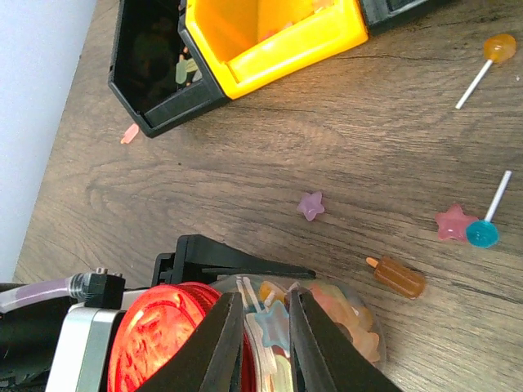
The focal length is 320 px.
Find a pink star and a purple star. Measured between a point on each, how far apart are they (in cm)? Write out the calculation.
Pink star: pixel (453, 222), depth ~ 17.6 cm
Purple star: pixel (309, 206), depth ~ 23.2 cm
Gap in the image plane ~ 7.2 cm
Depth gap = 23.2 - 17.6 = 5.6 cm
Straight-line distance = sqrt(gap in the image plane**2 + depth gap**2) = sqrt(7.2**2 + 5.6**2) = 9.1 cm
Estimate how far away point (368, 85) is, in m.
0.228
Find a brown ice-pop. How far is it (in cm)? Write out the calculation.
Location: (395, 275)
Edge pixels: (388, 286), (400, 264)
Span in pixels = sqrt((400 - 388)**2 + (286 - 264)**2) = 25 px
True span ~ 1.4 cm
Distance from the camera = focal length * true span / span in pixels = 320 * 1.4 / 25 = 17.9 cm
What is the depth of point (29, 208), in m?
0.643
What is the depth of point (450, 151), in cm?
18.6
